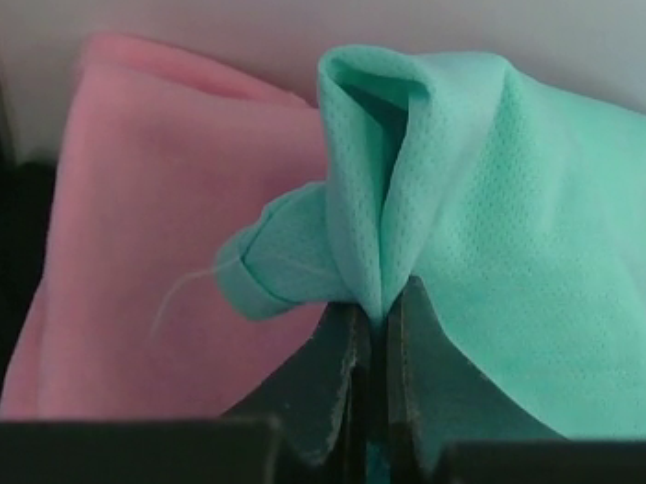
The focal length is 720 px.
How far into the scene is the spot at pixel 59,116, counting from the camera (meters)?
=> 0.286 meters
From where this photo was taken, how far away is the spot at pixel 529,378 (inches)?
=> 7.4 inches
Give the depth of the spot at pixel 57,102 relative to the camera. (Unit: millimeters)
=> 276 millimeters
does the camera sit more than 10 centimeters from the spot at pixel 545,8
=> yes
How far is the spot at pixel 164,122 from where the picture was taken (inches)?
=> 8.8 inches
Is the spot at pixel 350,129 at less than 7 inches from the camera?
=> yes
